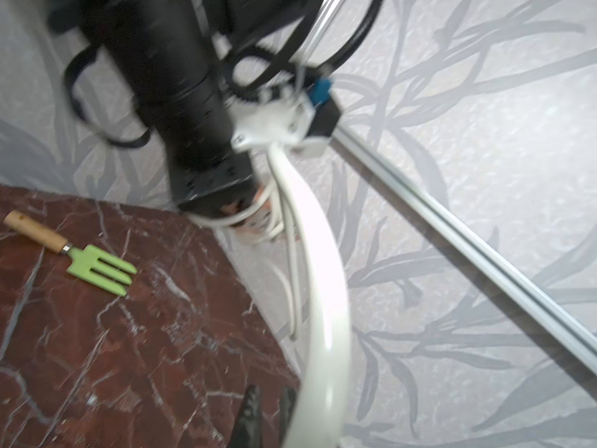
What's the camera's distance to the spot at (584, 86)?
About 430 mm
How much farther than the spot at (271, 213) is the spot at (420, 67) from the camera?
About 238 mm
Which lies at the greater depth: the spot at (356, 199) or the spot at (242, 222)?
The spot at (356, 199)
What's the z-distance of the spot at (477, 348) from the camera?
About 459 mm
